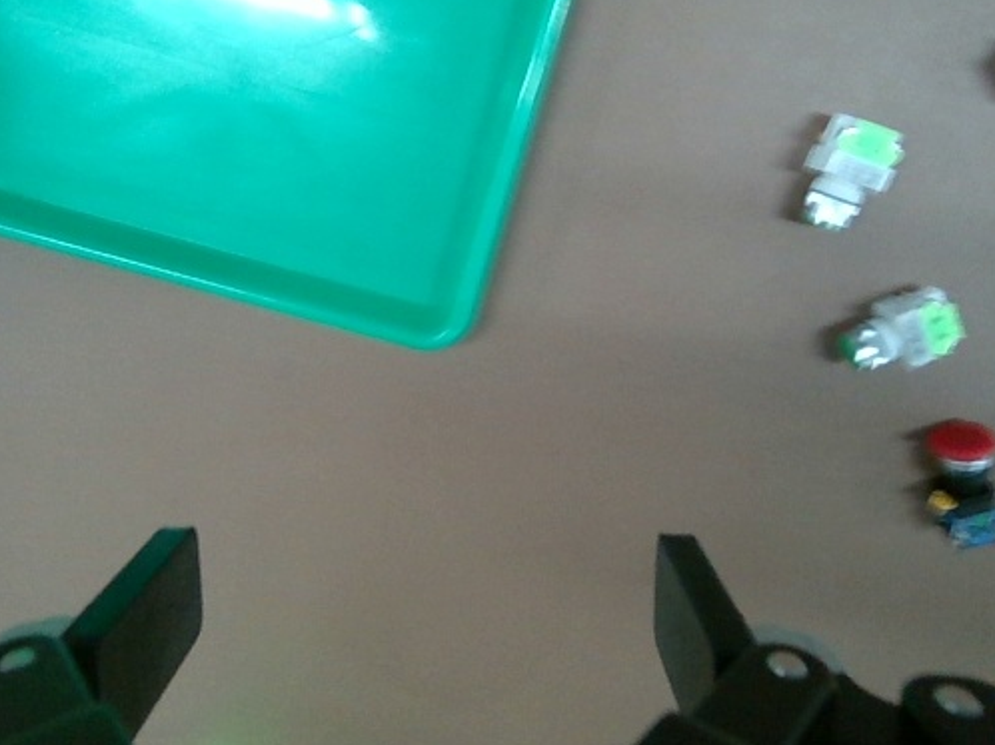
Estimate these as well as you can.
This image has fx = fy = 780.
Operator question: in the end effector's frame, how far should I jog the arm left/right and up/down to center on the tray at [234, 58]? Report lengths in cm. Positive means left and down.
[+13.1, -16.8]
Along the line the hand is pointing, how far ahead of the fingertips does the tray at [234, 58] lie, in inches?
11.8
